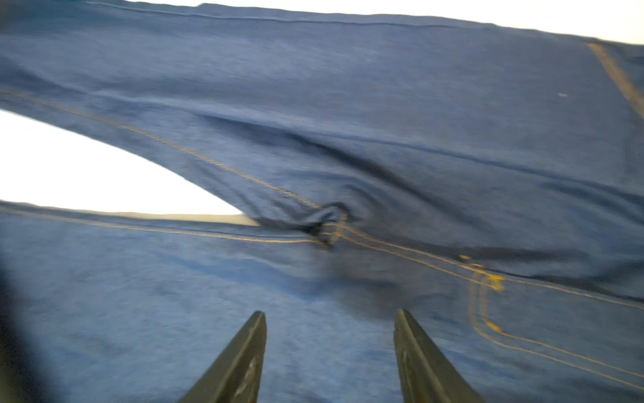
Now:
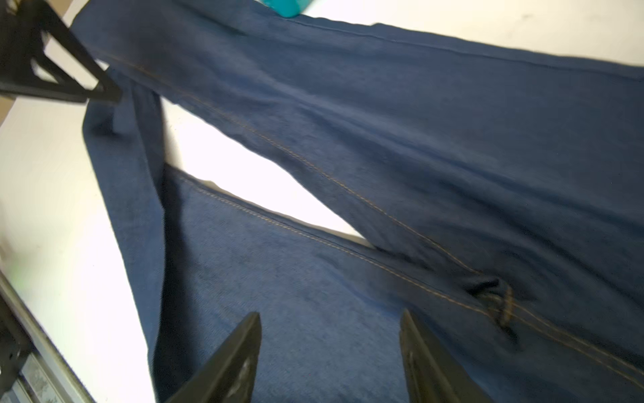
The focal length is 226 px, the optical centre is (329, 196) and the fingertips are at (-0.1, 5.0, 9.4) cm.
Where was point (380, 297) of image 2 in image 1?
[231, 266]
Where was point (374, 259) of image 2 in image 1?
[215, 232]
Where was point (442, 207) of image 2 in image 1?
[285, 157]
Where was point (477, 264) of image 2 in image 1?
[321, 201]
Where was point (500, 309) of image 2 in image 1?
[331, 232]
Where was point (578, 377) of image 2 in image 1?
[375, 271]
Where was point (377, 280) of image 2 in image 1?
[223, 250]
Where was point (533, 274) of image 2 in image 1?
[363, 200]
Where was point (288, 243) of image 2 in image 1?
[130, 243]
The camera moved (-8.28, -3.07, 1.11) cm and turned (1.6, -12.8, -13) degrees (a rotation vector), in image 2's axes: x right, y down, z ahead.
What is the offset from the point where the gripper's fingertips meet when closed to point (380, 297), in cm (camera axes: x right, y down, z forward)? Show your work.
Same point in image 1: (231, 266)
Lens distortion: small
Corrected for the turn = (231, 266) rotated by (-1.6, 12.8, 13) degrees = (273, 251)
Disparity in x = 273 - 380 = -107 px
Pixels from centre = 273 - 329 = -56 px
Depth = (focal length * move right - pixels from centre * move ahead) / disparity = (226 * (-8.28) - (-56) * 1.11) / (-107) = (-1871.28 - (-62.16)) / (-107) = -1809.12 / (-107) = 16.9 cm
Right of the camera ≈ 3.9 cm
Down from the camera ≈ 7.1 cm
From the fingertips = (right, down, depth) - fingertips = (3.9, 7.1, 16.9) - (-0.1, 5.0, 9.4) = (4.0, 2.1, 7.5) cm
Would the fingertips close on that exact spot? no
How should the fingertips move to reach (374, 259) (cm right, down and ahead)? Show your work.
Same point in image 1: (215, 232)
Lens distortion: small
Corrected for the turn = (215, 232) rotated by (-1.6, 12.8, 13) degrees = (267, 216)
Disparity in x = 267 - 374 = -107 px
Pixels from centre = 267 - 329 = -62 px
Depth = (focal length * move right - pixels from centre * move ahead) / disparity = (226 * (-8.28) - (-62) * 1.11) / (-107) = (-1871.28 - (-68.82)) / (-107) = -1802.46 / (-107) = 16.8 cm
Right of the camera ≈ 3.3 cm
Down from the camera ≈ 4.4 cm
From the fingertips = (right, down, depth) - fingertips = (3.3, 4.4, 16.8) - (-0.1, 5.0, 9.4) = (3.4, -0.6, 7.4) cm
Would the fingertips close on that exact spot? no
